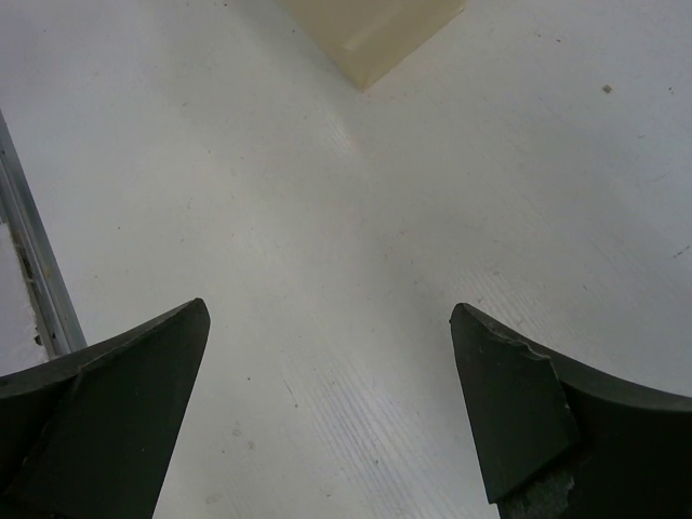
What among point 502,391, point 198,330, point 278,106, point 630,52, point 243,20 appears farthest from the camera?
point 243,20

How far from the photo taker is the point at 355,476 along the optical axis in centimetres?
29.9

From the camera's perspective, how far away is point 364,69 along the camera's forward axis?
0.344 metres

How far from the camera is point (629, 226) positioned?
0.923 ft

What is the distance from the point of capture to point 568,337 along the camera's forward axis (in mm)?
278

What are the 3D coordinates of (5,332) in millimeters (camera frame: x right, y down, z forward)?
(-349, 68, 429)

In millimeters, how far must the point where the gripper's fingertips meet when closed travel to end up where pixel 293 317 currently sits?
196

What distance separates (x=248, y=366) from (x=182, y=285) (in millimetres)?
99

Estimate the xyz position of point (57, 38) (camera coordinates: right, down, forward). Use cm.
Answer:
(-35.4, -27.9, 51.4)

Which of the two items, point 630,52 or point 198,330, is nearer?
point 198,330

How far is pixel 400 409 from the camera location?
0.984 feet

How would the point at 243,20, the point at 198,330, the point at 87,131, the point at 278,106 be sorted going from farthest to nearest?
1. the point at 87,131
2. the point at 243,20
3. the point at 278,106
4. the point at 198,330

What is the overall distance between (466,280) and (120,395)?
253mm

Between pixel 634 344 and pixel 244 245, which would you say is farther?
pixel 244 245

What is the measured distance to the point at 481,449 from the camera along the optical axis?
0.119 meters

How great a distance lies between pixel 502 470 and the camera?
0.104m

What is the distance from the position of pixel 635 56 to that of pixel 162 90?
426 mm

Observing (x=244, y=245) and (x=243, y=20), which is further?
(x=243, y=20)

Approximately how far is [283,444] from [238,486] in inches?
1.93

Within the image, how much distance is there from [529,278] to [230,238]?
24.5 cm

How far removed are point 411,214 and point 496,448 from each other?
0.239 meters

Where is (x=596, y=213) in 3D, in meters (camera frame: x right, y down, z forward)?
(0.172, -0.036, 0.290)

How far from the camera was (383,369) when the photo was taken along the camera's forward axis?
0.310 m

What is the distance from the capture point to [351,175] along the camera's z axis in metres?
0.352

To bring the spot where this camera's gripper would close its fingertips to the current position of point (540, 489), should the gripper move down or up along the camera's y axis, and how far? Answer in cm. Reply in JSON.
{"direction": "down", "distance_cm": 2.8}

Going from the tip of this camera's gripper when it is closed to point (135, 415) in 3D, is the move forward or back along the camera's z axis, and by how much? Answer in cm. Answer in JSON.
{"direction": "back", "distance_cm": 5.0}

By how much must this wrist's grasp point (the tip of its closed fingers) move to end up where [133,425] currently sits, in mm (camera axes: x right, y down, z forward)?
(-44, 21, -50)
